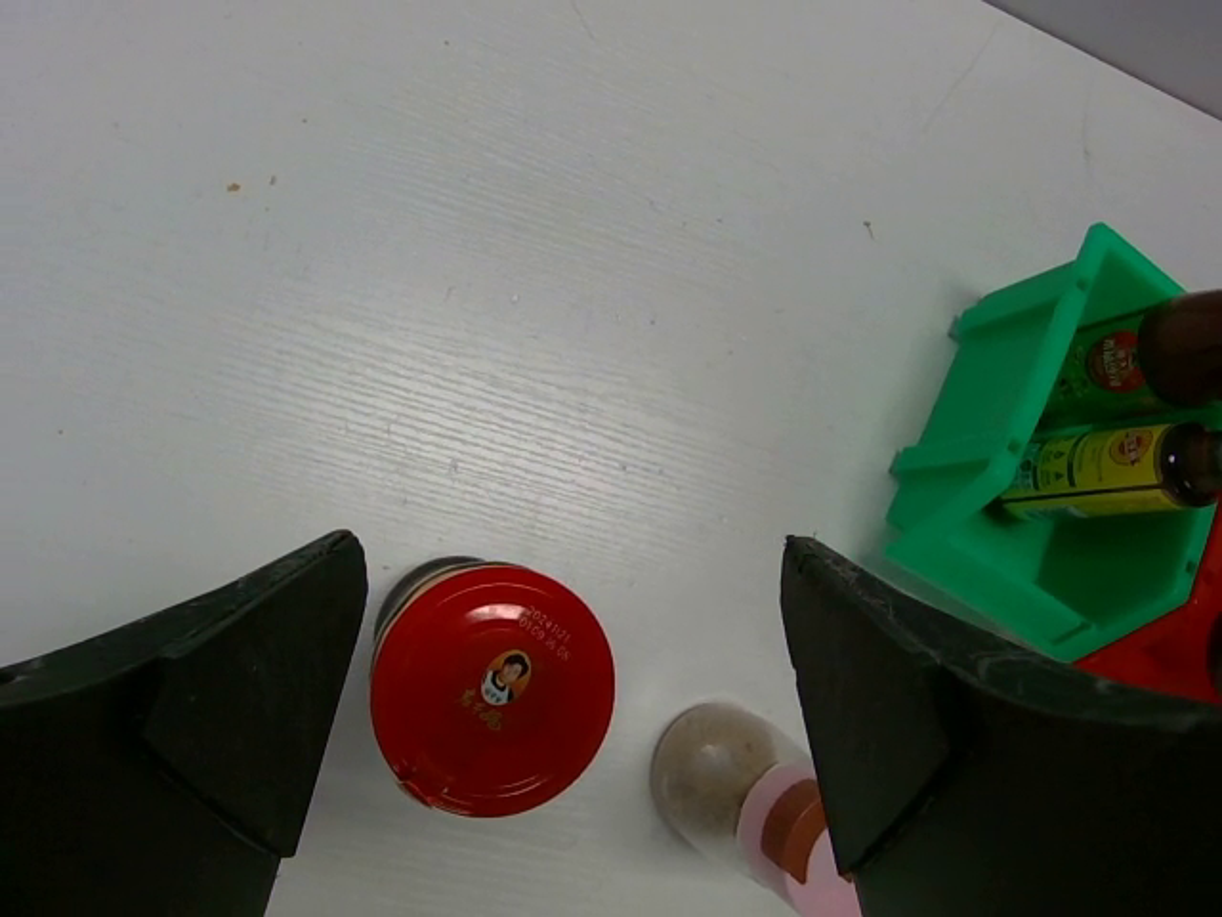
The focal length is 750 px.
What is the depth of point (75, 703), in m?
0.07
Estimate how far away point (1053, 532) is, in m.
0.42
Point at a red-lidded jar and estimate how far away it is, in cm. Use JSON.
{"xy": [493, 669], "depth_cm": 19.7}
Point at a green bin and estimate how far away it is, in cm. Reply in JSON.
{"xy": [1062, 587], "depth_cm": 39.8}
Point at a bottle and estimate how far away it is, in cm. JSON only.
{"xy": [1135, 469], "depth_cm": 32.2}
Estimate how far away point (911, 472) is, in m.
0.38
